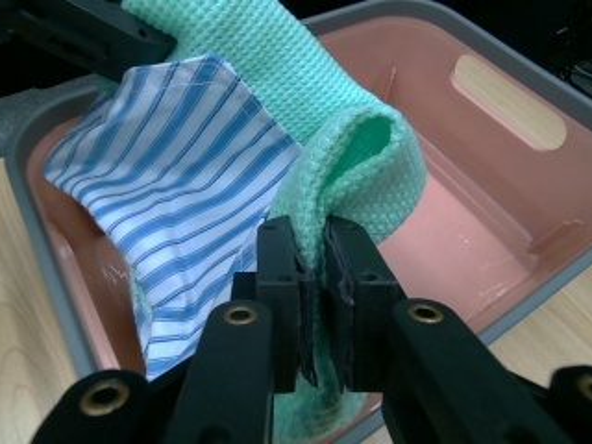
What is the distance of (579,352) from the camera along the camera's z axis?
0.779ft

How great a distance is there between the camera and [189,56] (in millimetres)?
114

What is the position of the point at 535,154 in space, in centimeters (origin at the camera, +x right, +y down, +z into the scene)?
(14.4, -4.1, 25.0)

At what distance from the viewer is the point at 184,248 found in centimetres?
11.3

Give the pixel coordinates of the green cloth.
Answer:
[363, 158]

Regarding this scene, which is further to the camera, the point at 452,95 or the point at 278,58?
the point at 452,95

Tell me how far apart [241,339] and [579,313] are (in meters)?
0.27

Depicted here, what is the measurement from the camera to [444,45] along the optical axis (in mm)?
272

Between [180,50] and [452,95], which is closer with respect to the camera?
[180,50]

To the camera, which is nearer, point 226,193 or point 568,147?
point 226,193

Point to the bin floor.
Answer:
(474, 230)

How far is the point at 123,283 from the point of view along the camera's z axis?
22.6 cm

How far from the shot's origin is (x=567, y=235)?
0.24 metres

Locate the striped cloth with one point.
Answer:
(178,158)

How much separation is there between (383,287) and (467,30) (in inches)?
9.85

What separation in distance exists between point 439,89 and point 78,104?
0.23 metres

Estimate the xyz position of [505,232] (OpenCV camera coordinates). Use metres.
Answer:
(0.138, 0.007, 0.272)

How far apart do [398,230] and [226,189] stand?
17.5cm

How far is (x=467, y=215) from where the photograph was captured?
27.8cm

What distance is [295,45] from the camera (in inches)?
4.57
